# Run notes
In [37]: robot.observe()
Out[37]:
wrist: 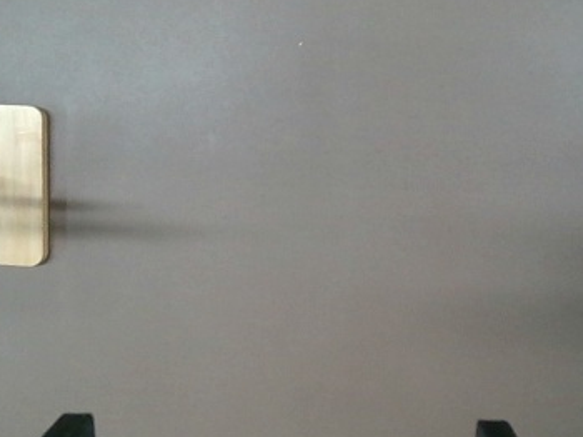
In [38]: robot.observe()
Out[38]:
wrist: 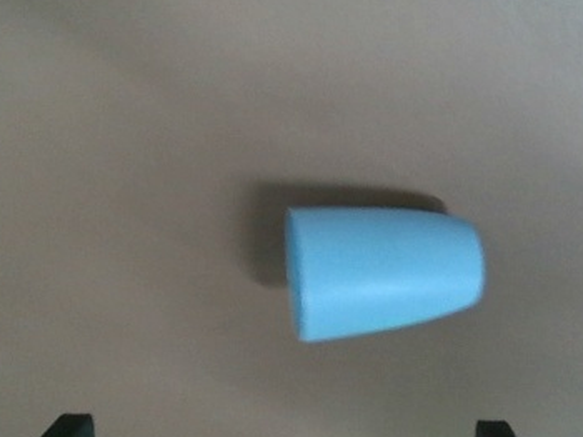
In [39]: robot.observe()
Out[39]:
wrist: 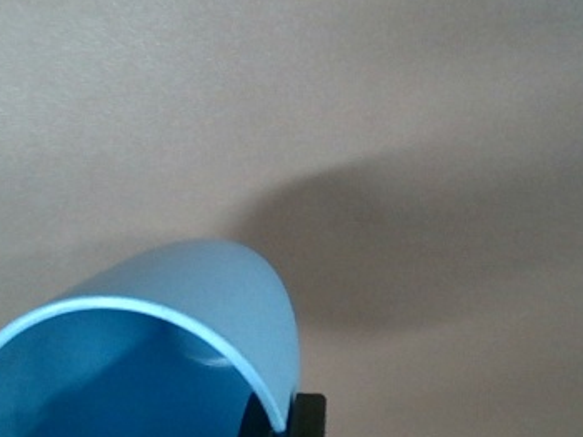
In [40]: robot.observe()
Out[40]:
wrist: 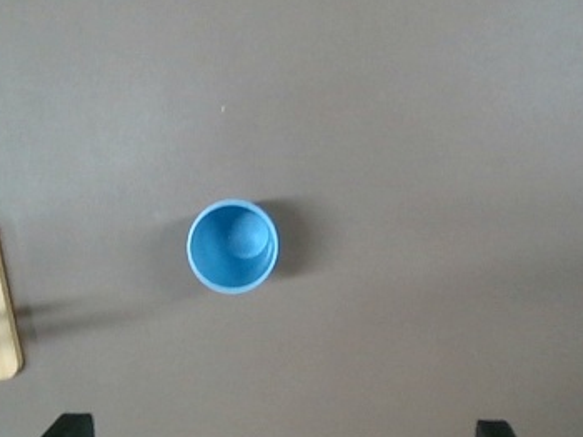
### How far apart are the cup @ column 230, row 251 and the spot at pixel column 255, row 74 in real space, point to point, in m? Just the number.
0.180

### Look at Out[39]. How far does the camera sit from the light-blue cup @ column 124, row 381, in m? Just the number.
0.208

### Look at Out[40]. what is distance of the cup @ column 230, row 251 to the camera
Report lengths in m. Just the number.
0.662

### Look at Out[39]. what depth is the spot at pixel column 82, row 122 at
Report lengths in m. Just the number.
0.275

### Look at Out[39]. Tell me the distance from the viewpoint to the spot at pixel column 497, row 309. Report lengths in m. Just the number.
0.286

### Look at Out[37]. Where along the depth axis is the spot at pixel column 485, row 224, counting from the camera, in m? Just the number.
0.629

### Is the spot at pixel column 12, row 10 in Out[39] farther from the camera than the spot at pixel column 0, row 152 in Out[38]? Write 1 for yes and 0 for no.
0

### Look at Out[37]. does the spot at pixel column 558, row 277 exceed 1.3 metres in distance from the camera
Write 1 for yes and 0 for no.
0

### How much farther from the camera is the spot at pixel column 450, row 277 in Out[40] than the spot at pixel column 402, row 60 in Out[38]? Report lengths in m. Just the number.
0.317

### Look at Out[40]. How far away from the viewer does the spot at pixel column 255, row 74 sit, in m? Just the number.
0.651

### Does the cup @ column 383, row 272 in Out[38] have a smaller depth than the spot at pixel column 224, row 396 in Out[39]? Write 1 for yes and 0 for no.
0

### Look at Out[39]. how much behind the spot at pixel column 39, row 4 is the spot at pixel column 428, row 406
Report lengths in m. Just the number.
0.040

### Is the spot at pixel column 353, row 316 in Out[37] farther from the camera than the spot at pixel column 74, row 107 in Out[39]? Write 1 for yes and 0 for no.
1

